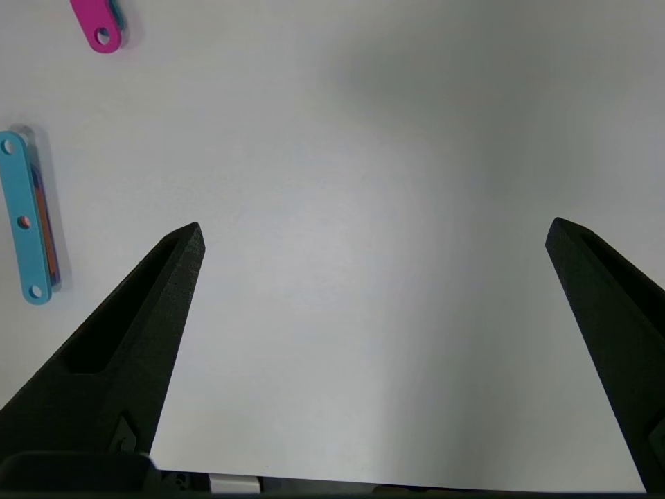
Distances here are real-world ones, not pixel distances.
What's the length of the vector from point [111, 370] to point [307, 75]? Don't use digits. twenty-three centimetres
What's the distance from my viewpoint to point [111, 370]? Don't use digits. eight centimetres
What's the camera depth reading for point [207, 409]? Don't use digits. thirty-five centimetres
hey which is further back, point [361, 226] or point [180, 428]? point [180, 428]
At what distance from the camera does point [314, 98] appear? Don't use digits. twenty-eight centimetres
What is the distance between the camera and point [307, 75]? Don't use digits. twenty-seven centimetres
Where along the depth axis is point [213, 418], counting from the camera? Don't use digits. thirty-five centimetres
